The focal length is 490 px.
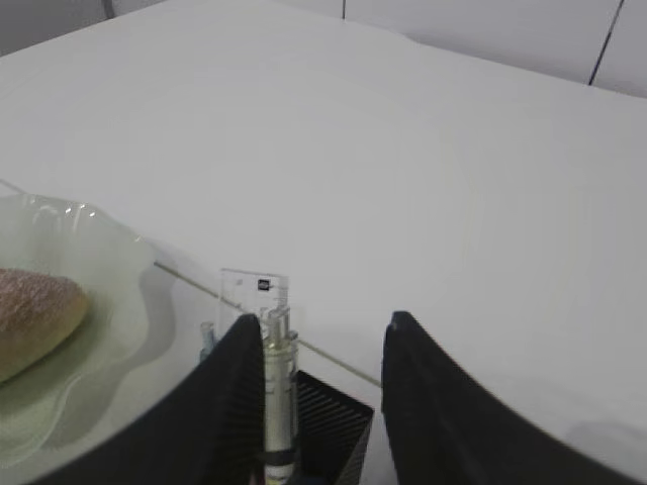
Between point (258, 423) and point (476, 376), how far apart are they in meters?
0.262

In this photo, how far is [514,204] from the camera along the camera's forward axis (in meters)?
0.484

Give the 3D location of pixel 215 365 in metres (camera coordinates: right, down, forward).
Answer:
(-0.020, 0.026, 0.092)

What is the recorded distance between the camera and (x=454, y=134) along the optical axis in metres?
0.583

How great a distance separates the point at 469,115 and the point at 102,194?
43.0cm

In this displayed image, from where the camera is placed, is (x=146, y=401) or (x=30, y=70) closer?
(x=146, y=401)

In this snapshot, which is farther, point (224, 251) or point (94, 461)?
point (224, 251)

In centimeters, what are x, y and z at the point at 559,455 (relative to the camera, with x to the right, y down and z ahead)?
(3.0, 3.0, 6.5)

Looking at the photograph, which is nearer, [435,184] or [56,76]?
[435,184]

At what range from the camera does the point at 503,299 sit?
1.274 ft

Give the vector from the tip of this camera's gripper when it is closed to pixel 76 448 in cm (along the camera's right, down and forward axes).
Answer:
(-14.2, 10.4, 16.6)

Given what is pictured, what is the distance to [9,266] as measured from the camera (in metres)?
0.367

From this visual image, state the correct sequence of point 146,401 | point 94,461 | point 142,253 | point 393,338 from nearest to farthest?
point 94,461 → point 393,338 → point 146,401 → point 142,253

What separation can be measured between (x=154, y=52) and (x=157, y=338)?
0.519 metres

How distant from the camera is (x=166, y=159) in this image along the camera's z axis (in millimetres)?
517

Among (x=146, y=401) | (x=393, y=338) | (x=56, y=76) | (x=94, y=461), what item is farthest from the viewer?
(x=56, y=76)

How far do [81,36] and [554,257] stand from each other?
0.726 meters

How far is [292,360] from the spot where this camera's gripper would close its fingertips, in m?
0.076

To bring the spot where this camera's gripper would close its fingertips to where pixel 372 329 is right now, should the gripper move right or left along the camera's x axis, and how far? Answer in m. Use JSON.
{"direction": "right", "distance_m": 0.035}

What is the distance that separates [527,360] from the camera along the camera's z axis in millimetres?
346

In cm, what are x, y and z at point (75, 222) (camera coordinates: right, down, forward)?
(-18.4, 0.0, 36.7)

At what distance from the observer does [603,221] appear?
46.9 centimetres

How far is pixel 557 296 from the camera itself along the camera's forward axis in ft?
1.291

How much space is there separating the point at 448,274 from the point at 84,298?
273 millimetres

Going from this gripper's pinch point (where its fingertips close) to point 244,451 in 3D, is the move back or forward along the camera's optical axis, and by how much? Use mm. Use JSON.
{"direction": "back", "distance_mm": 26}

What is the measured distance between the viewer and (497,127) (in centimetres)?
60.0

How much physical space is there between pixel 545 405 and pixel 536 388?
0.040 ft
